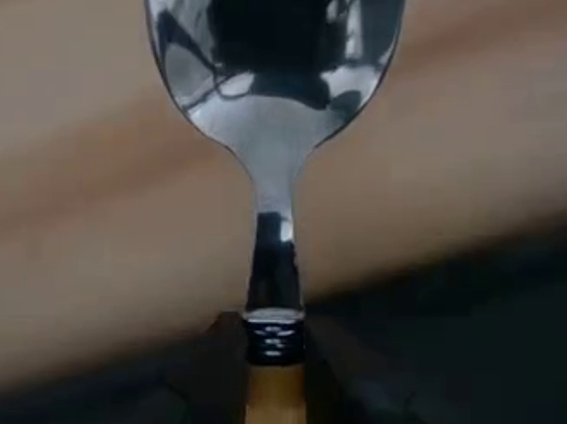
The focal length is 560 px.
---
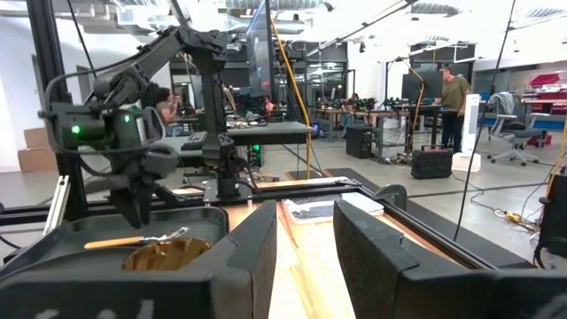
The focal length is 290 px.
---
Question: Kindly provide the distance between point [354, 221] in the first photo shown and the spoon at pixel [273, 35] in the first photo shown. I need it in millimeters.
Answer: 88 mm

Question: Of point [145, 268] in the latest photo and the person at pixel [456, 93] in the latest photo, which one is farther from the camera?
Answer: The person at pixel [456, 93] in the latest photo

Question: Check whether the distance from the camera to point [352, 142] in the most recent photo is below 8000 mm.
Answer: Yes

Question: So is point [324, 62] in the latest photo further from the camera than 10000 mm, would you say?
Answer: No

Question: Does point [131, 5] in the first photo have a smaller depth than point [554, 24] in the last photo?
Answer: Yes

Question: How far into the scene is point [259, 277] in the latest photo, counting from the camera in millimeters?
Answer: 65 mm

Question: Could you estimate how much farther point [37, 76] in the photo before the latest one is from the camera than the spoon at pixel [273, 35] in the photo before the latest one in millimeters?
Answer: 72 mm

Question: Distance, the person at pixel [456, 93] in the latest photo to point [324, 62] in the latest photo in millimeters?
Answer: 2373 mm

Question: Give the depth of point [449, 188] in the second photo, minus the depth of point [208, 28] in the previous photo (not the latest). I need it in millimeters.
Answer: 3381 mm

